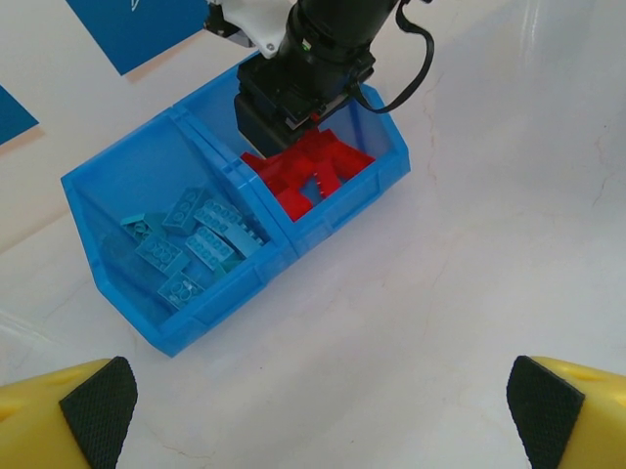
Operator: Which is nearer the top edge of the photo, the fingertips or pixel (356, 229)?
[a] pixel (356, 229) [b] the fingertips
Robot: [a] pixel (356, 229)
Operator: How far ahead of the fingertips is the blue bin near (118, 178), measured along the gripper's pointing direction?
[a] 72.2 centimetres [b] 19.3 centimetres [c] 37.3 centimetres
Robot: [c] 37.3 centimetres
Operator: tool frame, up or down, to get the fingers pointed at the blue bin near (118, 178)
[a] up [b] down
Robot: [b] down
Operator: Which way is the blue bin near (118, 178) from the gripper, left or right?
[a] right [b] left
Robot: [b] left
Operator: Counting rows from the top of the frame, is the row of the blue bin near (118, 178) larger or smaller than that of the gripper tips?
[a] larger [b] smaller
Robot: [b] smaller
